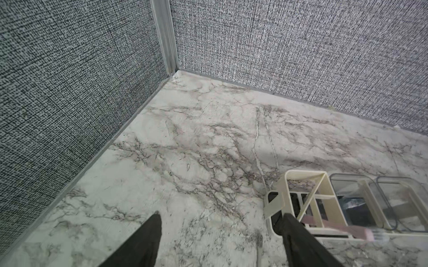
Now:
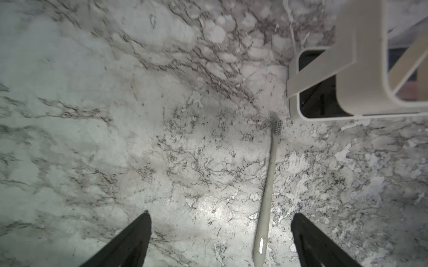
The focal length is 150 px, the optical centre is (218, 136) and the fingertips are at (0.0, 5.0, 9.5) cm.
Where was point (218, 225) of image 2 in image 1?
out of view
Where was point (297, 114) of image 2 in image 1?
[272, 232]
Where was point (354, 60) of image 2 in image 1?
[284, 205]
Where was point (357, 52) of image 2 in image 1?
[284, 201]
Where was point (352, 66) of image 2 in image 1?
[284, 207]
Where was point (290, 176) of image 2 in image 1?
out of view
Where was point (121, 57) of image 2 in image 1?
[165, 184]
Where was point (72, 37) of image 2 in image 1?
[140, 170]
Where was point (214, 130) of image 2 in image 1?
[216, 240]
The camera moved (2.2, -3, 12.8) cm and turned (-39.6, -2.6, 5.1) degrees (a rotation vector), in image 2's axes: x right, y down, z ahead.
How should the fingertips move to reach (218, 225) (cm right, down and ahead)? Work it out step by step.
Same point in image 1: out of view, so can't triangulate
Depth by eye ≈ 19.6 cm
Right of the camera ≈ -0.1 cm
Down from the camera ≈ 10.9 cm
Offset = (right, down, depth) - fingertips = (-0.1, 10.9, 19.6) - (0.0, 5.0, 9.5) = (-0.1, 5.9, 10.1) cm
Between the fingers? no
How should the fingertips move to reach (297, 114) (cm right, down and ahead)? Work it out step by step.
Same point in image 1: (272, 232)
Lens distortion: small
With the camera's turn undone = (272, 232) rotated by (39.6, 2.6, -5.1) degrees = (274, 114)
Disparity in x = 274 - 297 = -23 px
Pixels from centre = 274 - 218 = 56 px
Depth = (focal length * move right - pixels from centre * move ahead) / disparity = (150 * 2.2 - 56 * 12.8) / (-23) = (330 - 716.8) / (-23) = -386.8 / (-23) = 16.8 cm
Right of the camera ≈ 8.8 cm
Down from the camera ≈ -2.3 cm
Offset = (right, down, depth) - fingertips = (8.8, -2.3, 16.8) - (0.0, 5.0, 9.5) = (8.8, -7.3, 7.3) cm
Between the fingers? no
